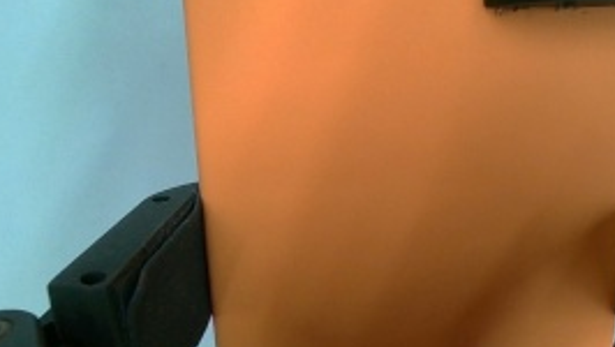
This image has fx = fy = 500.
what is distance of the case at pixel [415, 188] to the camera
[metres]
~0.081 metres
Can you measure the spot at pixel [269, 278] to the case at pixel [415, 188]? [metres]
~0.029 metres
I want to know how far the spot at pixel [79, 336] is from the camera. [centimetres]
~6.6 centimetres
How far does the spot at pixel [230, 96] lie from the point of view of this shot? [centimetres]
~8.4 centimetres
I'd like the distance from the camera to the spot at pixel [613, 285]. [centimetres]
~8.0 centimetres
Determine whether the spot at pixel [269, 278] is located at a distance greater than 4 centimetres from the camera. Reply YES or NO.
YES
